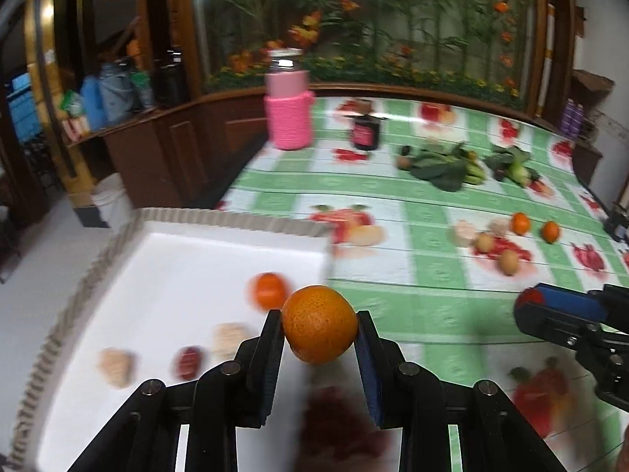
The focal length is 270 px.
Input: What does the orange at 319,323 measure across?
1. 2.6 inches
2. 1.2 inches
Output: 2.
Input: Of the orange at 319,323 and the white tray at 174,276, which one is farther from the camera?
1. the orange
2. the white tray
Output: 2.
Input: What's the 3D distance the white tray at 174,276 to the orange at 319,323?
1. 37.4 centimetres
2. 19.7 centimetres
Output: 2.
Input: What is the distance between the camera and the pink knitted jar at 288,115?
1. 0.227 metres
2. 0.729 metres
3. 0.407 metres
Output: 3.
